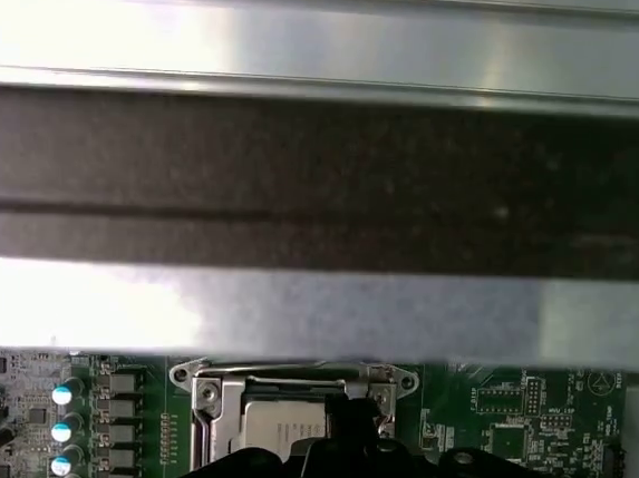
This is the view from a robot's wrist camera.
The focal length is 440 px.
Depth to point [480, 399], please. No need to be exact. 18 centimeters
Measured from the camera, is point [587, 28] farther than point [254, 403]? yes
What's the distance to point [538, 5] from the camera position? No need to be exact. 20 centimeters
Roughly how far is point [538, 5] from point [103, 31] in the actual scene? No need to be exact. 20 centimeters
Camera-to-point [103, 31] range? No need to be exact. 20 centimeters
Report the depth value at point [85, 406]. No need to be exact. 18 centimeters
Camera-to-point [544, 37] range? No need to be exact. 20 centimeters
